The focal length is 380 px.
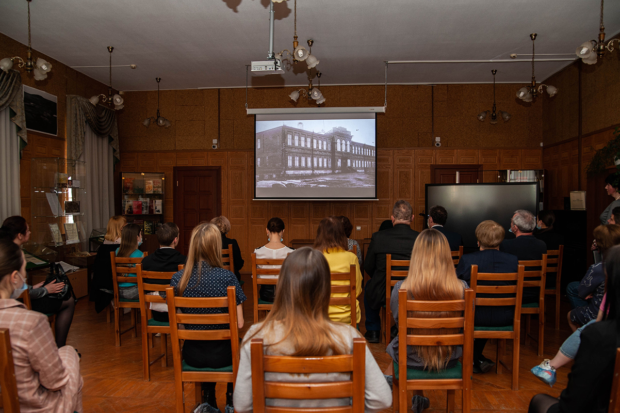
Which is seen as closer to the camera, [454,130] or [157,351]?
[157,351]

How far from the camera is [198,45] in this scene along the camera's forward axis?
5.77 metres

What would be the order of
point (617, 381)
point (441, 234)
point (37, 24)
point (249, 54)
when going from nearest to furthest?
point (617, 381) < point (441, 234) < point (37, 24) < point (249, 54)

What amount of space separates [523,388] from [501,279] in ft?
3.19

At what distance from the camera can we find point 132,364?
3422mm

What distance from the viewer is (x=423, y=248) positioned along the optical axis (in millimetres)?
2070

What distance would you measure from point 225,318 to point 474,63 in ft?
21.0

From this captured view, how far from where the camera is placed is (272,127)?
751cm

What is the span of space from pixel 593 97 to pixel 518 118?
1.78 meters

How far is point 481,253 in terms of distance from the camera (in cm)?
297

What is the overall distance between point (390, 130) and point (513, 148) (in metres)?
2.49

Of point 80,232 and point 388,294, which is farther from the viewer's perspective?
point 80,232

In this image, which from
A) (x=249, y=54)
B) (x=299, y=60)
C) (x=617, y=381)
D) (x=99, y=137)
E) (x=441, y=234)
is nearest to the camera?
(x=617, y=381)

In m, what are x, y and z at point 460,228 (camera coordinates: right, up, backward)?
(2.67, -0.39, -6.65)

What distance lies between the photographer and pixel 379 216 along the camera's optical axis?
305 inches

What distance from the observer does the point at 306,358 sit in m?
1.26

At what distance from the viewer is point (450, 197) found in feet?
22.2

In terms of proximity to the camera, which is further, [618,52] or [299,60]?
[618,52]

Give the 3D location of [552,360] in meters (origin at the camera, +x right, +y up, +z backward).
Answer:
(1.30, -0.82, -2.01)

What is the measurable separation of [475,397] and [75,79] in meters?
7.77

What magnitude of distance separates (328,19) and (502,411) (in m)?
4.66

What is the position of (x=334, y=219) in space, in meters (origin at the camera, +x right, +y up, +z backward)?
(0.20, -0.11, -3.03)

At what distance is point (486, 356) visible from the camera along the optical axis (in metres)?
3.54
